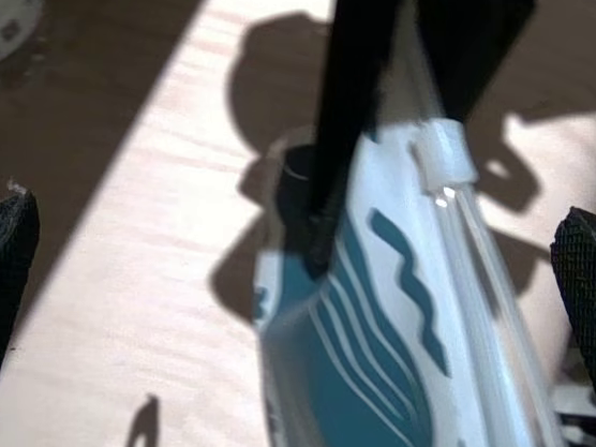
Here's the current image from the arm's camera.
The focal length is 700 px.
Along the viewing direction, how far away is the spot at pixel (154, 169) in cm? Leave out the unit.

30.5

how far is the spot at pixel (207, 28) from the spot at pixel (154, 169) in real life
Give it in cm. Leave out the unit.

8.0

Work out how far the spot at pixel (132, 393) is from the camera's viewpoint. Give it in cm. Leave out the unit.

26.4

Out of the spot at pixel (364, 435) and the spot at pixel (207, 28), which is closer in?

spot at pixel (364, 435)

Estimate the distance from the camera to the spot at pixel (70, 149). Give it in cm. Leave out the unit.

30.9

